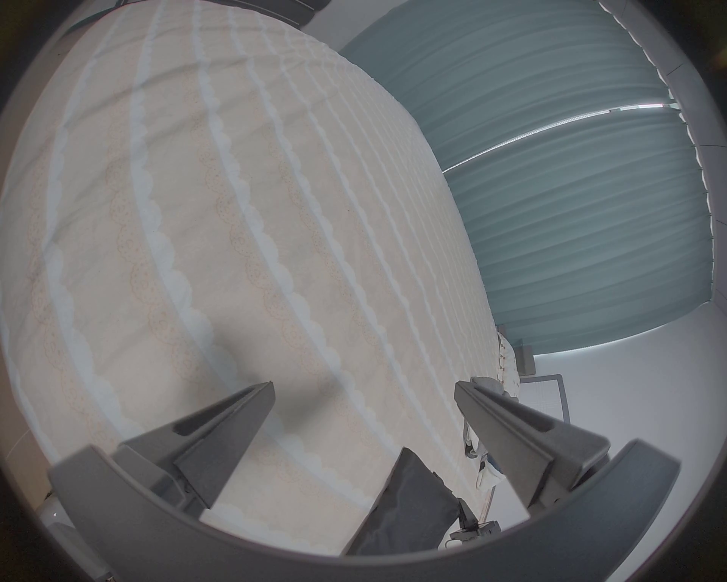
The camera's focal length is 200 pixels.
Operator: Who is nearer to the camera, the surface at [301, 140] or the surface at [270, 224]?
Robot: the surface at [270, 224]
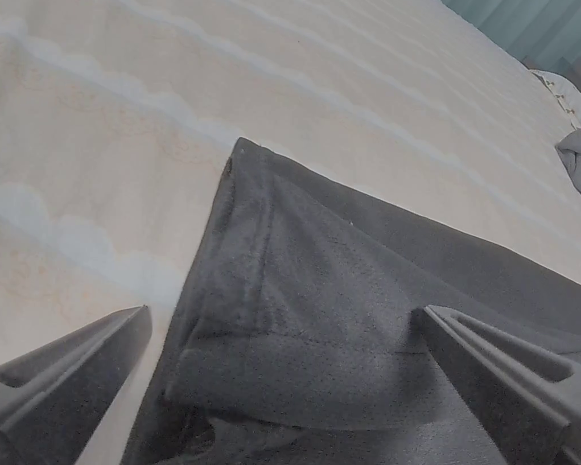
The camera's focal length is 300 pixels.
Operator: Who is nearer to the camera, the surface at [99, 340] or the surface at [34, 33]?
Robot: the surface at [99, 340]
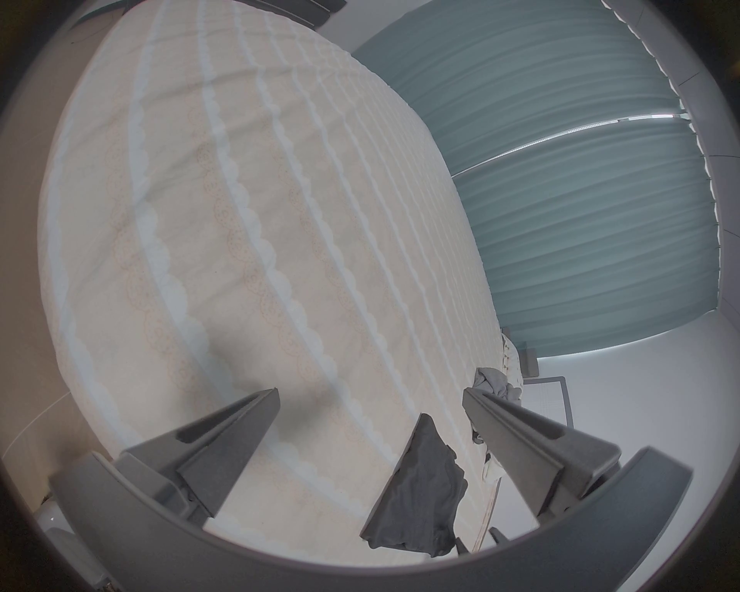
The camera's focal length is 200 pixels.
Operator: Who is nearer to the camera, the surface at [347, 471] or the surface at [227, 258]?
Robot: the surface at [227, 258]
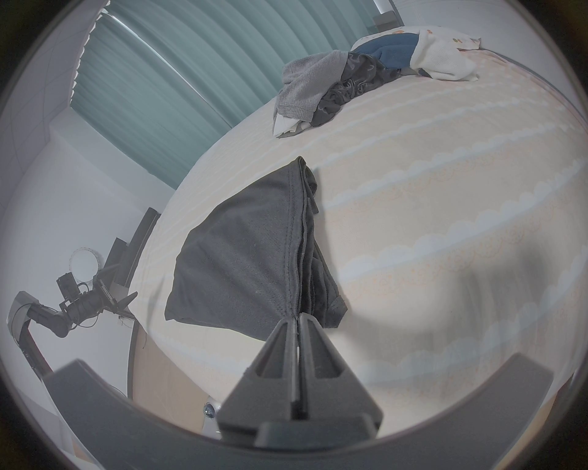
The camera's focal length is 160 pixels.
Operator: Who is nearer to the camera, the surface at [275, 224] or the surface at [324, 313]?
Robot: the surface at [324, 313]
